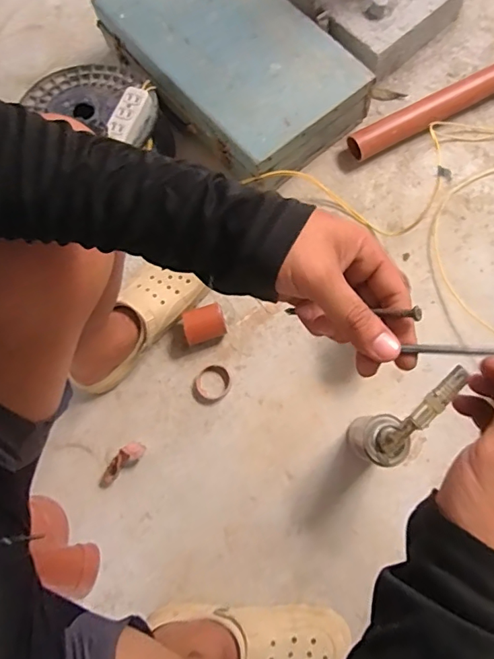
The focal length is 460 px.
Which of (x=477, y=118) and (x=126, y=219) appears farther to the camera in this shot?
(x=477, y=118)

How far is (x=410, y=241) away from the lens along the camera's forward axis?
33.29 inches

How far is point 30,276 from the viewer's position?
399 mm

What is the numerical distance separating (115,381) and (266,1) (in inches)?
30.26

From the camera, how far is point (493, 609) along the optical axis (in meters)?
0.23

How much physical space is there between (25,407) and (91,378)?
1.015 ft

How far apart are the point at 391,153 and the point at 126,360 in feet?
2.09

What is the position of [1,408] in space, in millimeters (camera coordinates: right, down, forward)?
(-211, 61, 461)

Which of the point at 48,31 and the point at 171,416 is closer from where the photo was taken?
the point at 171,416

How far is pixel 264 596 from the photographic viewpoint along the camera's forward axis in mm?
757

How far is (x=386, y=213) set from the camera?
0.86m

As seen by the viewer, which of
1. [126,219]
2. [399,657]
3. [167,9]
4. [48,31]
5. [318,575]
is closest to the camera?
[399,657]

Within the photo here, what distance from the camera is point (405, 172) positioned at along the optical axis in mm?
876

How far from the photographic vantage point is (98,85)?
0.82 meters

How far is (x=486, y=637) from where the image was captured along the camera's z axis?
0.773 feet

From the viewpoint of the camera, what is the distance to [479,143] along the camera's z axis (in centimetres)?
86.6

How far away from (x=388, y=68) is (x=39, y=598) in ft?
3.34

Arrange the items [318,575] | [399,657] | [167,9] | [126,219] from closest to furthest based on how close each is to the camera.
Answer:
[399,657] < [126,219] < [318,575] < [167,9]

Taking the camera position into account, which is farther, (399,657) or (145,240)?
(145,240)

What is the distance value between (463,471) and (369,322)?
0.09 meters

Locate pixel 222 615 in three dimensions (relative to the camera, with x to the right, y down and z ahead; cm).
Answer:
(-2.3, 36.8, 69.8)

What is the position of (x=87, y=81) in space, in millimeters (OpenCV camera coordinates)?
(-284, -457, 826)

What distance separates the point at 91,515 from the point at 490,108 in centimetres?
106.4
